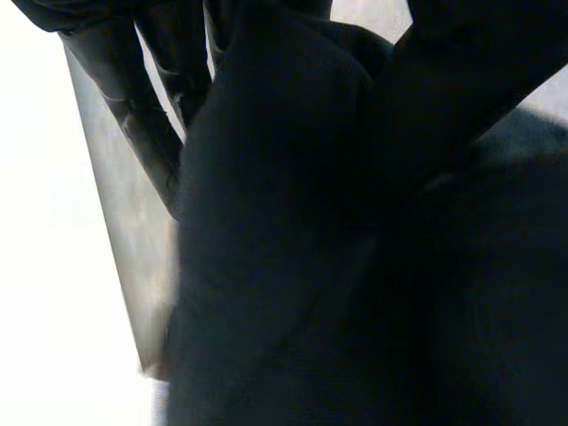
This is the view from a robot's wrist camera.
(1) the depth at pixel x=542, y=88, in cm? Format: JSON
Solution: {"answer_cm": 56.8}
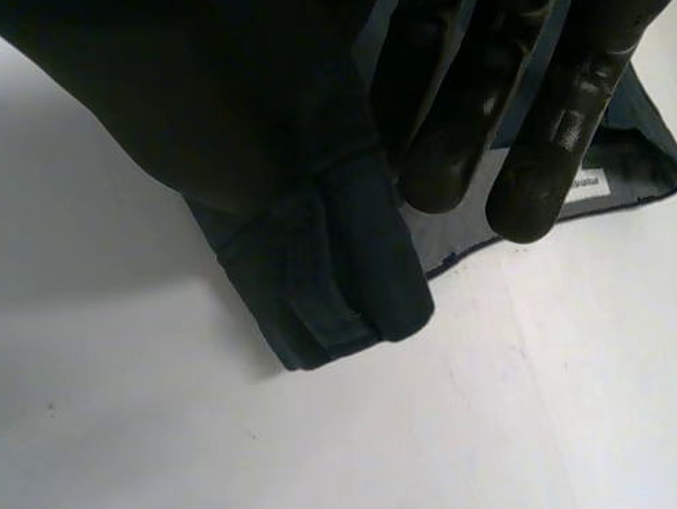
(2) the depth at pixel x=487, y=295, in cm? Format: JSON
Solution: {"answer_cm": 23.6}
